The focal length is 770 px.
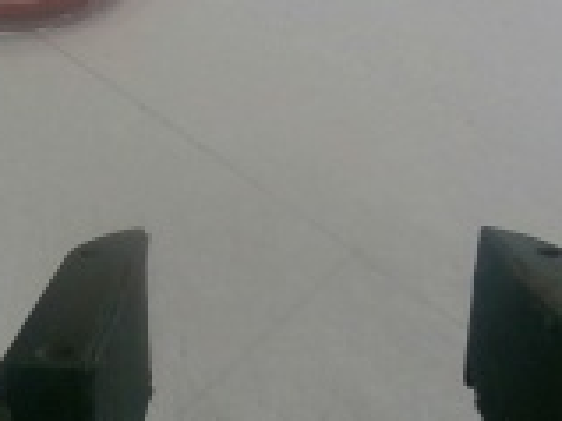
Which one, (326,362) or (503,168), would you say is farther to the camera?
(503,168)

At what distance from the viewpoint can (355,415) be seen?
0.149 metres

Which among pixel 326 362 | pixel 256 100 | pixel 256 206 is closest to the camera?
pixel 326 362

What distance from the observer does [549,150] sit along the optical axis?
0.209 m

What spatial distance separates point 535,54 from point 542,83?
1.4 cm

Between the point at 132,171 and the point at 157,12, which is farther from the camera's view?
the point at 157,12

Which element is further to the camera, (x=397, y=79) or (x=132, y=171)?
(x=397, y=79)

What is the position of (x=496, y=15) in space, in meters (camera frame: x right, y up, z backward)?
(0.068, 0.062, -0.250)

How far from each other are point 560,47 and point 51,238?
0.543 ft

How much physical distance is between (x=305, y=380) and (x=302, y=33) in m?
0.118

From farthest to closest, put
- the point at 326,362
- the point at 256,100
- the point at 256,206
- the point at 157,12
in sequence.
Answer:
the point at 157,12
the point at 256,100
the point at 256,206
the point at 326,362

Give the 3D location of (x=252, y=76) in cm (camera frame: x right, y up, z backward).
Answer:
(-0.8, 3.7, -21.7)

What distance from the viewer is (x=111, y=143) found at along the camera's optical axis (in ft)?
0.631

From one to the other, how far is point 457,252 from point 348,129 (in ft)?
0.153

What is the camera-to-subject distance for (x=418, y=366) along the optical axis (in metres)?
0.159

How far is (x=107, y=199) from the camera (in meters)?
0.179

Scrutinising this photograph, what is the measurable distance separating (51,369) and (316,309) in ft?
0.331

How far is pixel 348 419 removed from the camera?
14.8 cm

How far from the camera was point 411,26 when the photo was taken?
0.792ft

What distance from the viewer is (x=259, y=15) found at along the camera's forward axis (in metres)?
0.237

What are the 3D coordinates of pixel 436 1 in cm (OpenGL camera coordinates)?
(5.0, 6.7, -25.3)

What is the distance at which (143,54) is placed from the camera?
218 millimetres

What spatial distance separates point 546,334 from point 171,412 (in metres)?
0.084
